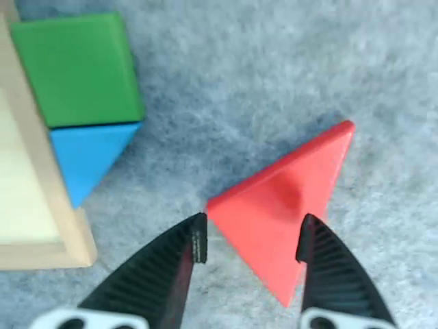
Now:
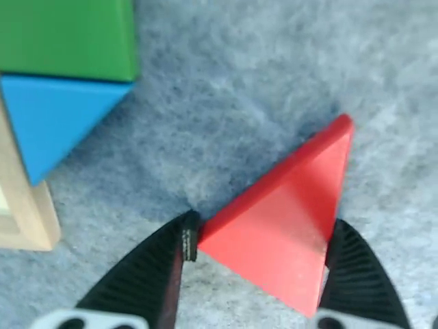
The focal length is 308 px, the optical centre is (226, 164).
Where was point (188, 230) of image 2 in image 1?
[197, 232]
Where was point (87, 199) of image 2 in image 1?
[116, 219]
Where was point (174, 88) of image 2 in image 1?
[170, 122]
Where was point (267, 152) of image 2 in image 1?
[247, 161]
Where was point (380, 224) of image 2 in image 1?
[353, 210]
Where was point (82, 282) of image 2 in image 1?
hidden
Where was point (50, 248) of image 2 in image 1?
[89, 264]
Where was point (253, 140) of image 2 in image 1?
[234, 153]
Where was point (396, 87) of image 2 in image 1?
[330, 97]
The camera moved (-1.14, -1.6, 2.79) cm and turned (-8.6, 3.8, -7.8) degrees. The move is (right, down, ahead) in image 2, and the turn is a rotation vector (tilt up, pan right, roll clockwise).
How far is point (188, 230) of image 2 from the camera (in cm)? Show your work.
Same point in image 1: (197, 232)
Lens distortion: small
Corrected for the turn = (197, 232) rotated by (8.6, -3.8, 7.8) degrees = (171, 179)
Disparity in y = 179 − 230 = -51 px
Pixels from centre = 179 − 164 = 15 px
Depth = (focal length × move down − pixels from centre × move ahead) / disparity = (308 × (-1.6) − 15 × 2.79) / (-51) = (-492.8 − 41.85) / (-51) = -534.65 / (-51) = 10.5 cm
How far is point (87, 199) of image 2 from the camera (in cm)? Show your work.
Same point in image 1: (116, 219)
Lens distortion: small
Corrected for the turn = (116, 219) rotated by (8.6, -3.8, 7.8) degrees = (90, 156)
Disparity in y = 156 − 199 = -43 px
Pixels from centre = 156 − 164 = -8 px
Depth = (focal length × move down − pixels from centre × move ahead) / disparity = (308 × (-1.6) − (-8) × 2.79) / (-43) = (-492.8 − (-22.32)) / (-43) = -470.48 / (-43) = 10.9 cm
